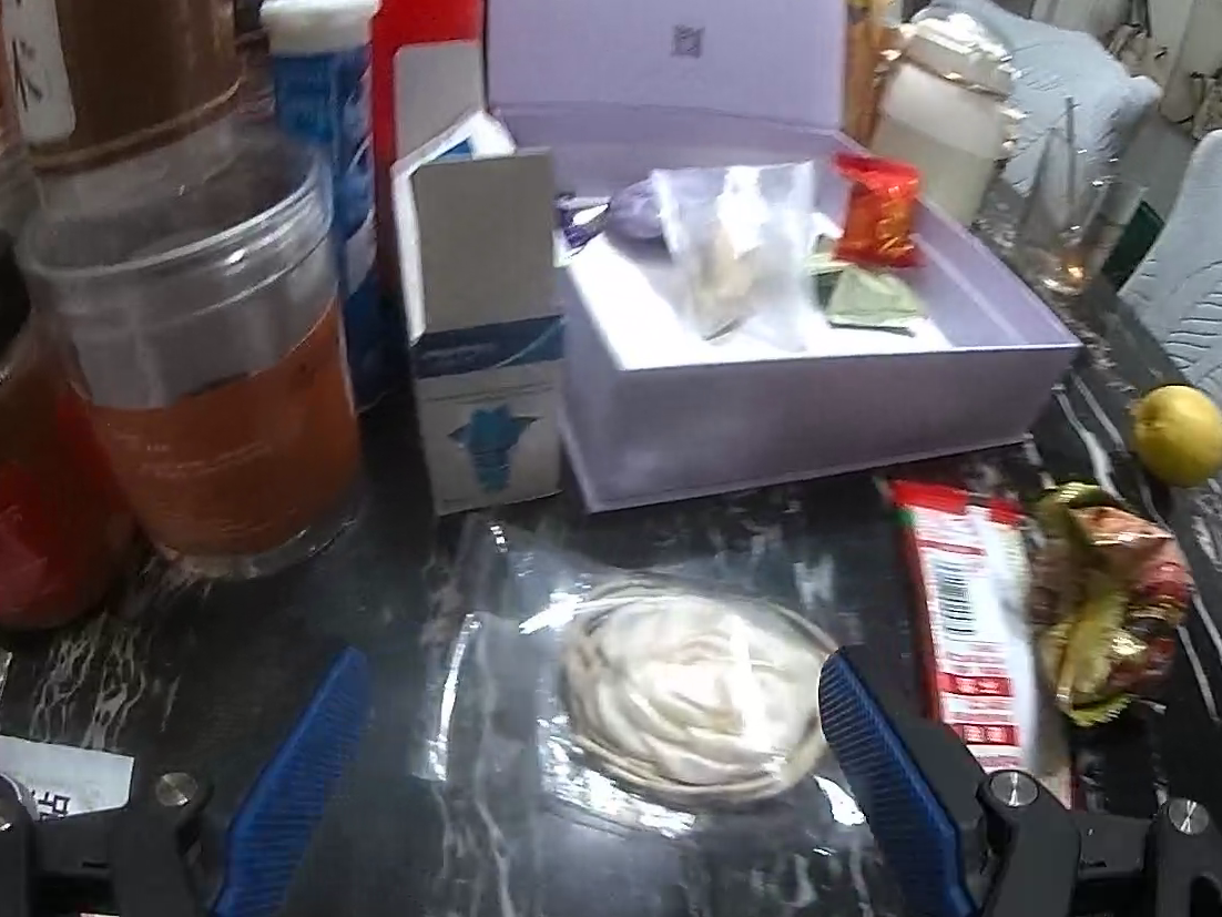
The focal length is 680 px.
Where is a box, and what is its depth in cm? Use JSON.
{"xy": [469, 202], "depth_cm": 13.8}
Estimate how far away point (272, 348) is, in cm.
14.4
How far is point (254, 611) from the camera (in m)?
0.181
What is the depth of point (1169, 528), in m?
0.254
